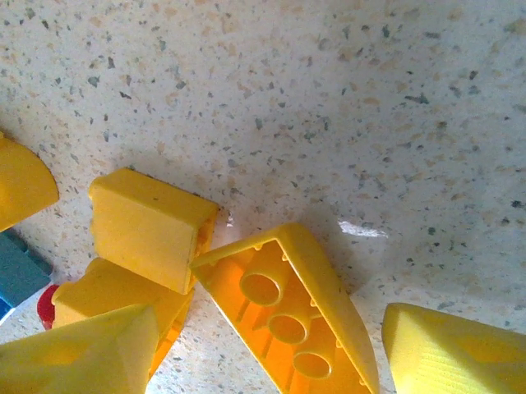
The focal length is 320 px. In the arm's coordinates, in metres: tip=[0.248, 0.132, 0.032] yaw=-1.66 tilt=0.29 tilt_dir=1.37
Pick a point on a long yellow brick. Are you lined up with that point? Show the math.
Long yellow brick: pixel (288, 315)
Going straight down, the gripper lands at: (270, 315)
Error right in the image ≈ 0.005 m
Error up in the image ≈ 0.001 m
Image right, in the arm's axes = (cos(yaw), sin(yaw)) = (cos(-1.66), sin(-1.66)) = (-0.089, -0.996)
Image up, in the arm's axes = (-sin(yaw), cos(yaw)) = (0.996, -0.089)
Move = error right × image right + error up × image up = 0.005 × (-0.089, -0.996) + 0.001 × (0.996, -0.089) = (0.001, -0.005) m
New position = tip + move = (0.248, 0.132) + (0.001, -0.005) = (0.249, 0.127) m
Distance to move = √(0.001² + (-0.005)²) = 0.005 m
Lined up (within 0.02 m)? 0.005 < 0.02, so yes
